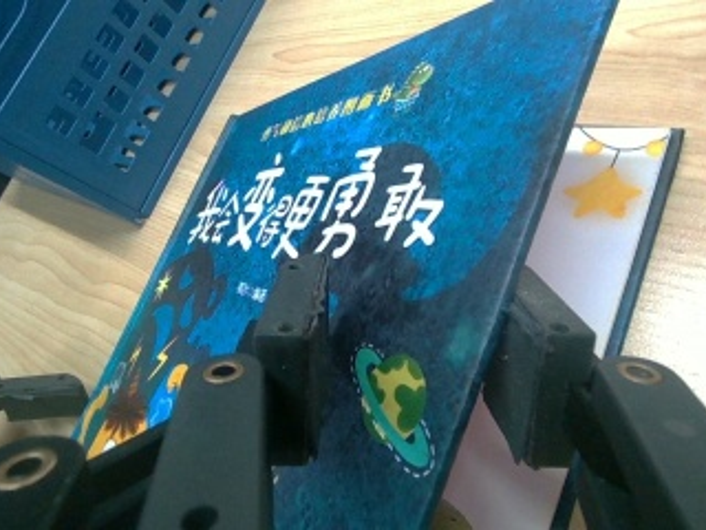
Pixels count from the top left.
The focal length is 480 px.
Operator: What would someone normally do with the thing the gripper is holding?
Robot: Read it
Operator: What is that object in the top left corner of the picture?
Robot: It is a dark blue holder or rack with rows of cut-out slots.
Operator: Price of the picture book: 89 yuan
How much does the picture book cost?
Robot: 89 yuan
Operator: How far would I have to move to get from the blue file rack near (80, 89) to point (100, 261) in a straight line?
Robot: 106 mm
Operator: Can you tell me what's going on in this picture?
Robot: A black gripper is around a blue illustrated book with a Chinese title, above a light wooden table with a dark blue slotted object nearby.
